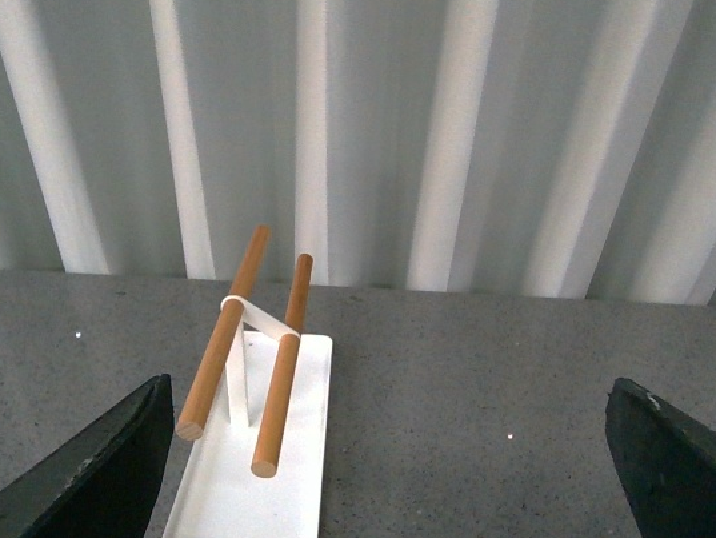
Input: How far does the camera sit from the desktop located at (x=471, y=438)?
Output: The range from the camera to the desktop located at (x=471, y=438) is 471 mm.
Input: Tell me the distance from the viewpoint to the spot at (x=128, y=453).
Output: The camera's distance to the spot at (x=128, y=453) comes out to 79 mm.
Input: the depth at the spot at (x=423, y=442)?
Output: From the look of it, the spot at (x=423, y=442) is 463 mm from the camera.
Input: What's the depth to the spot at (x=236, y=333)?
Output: The estimated depth of the spot at (x=236, y=333) from the camera is 393 mm.
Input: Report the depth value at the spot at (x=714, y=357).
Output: The estimated depth of the spot at (x=714, y=357) from the camera is 596 mm.
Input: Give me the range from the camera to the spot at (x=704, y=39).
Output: From the look of it, the spot at (x=704, y=39) is 548 mm from the camera.
